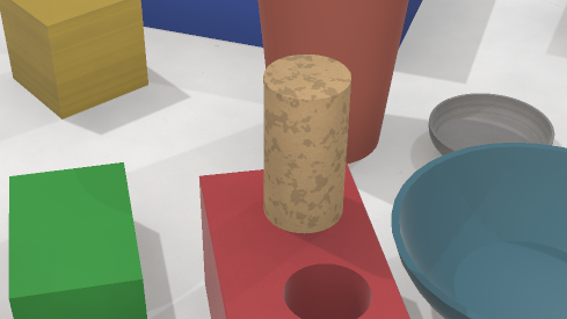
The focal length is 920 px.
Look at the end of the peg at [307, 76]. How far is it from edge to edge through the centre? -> ~2.7 centimetres
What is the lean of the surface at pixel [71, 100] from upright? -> ~0 deg
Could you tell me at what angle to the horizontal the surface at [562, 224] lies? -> ~43 deg
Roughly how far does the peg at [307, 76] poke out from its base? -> ~5.1 centimetres
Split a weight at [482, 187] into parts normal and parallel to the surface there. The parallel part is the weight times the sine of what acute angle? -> ~56 deg
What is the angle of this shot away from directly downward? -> ~54 deg
